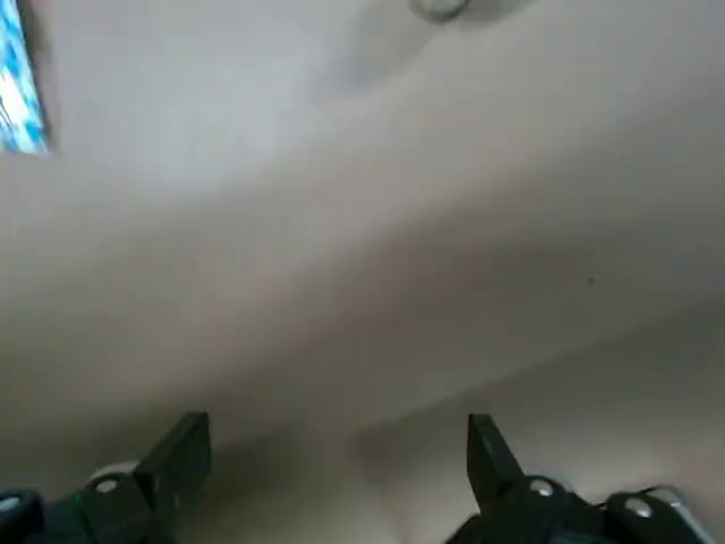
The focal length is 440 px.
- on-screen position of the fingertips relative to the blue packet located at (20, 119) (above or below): below
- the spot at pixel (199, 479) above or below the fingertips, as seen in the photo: below
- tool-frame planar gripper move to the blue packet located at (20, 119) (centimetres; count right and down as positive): [-24.5, -14.5]
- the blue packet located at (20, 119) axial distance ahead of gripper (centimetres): 17.7
